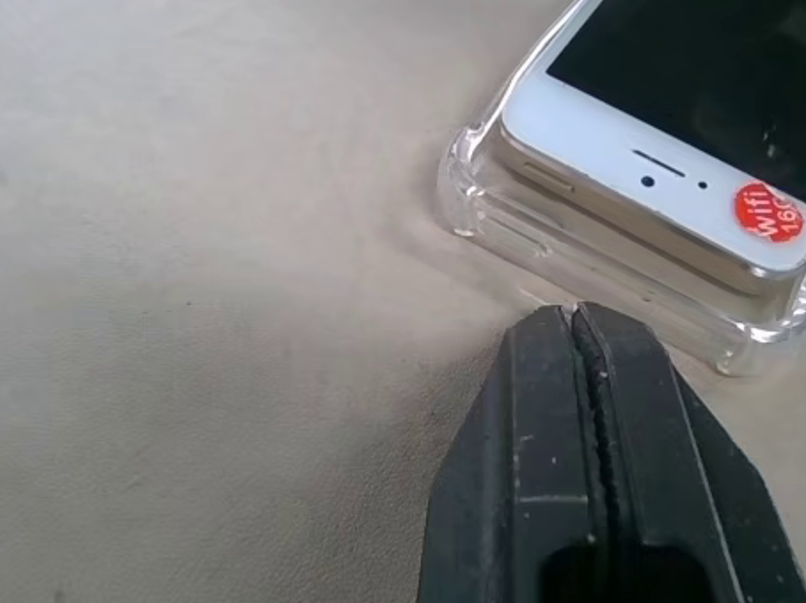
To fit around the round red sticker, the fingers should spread 1 cm.
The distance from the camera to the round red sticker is 11 cm.
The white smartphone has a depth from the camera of 13 cm.
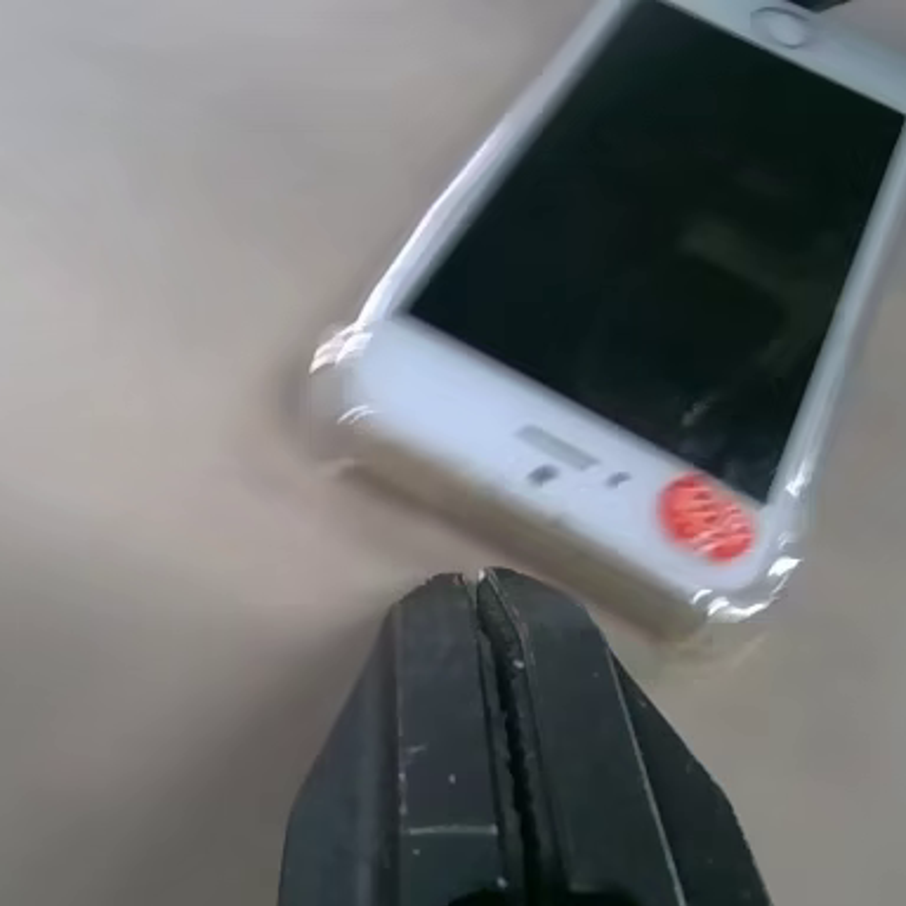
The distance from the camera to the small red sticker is 11 cm.
